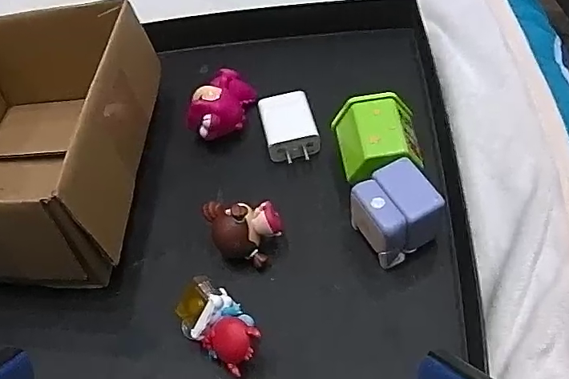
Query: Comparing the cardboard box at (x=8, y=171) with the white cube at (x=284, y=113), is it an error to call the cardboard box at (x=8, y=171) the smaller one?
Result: Yes
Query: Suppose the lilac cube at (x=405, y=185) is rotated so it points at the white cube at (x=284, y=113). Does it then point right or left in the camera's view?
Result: Left
